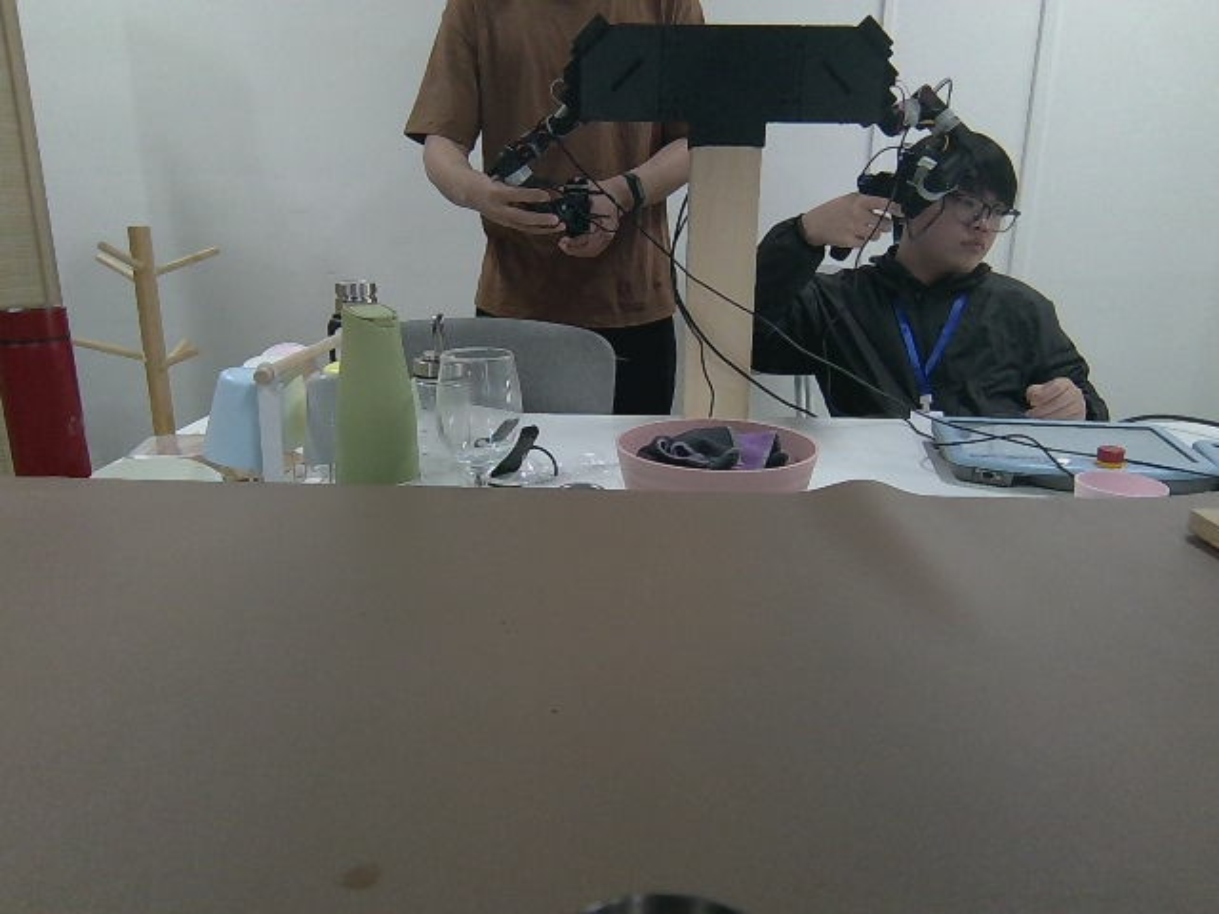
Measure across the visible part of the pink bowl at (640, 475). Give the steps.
Physical size ~ 20.2 cm
Edges: (618, 456), (816, 456)
Size in the image = 816 - 618 = 198 px
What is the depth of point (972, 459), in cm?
109.0
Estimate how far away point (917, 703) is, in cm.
40.8
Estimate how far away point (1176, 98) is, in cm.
246.9
